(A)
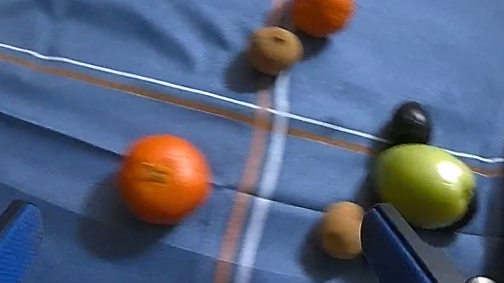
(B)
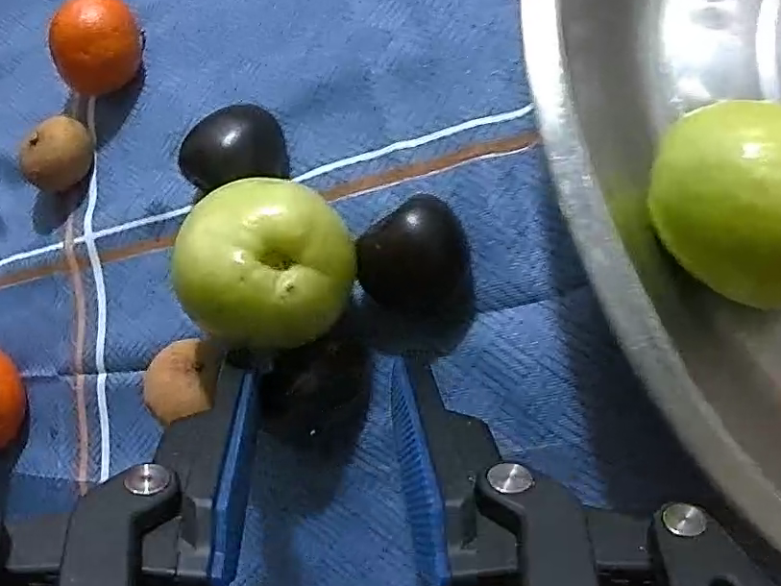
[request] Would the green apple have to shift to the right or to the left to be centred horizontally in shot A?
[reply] left
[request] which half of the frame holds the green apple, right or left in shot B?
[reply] left
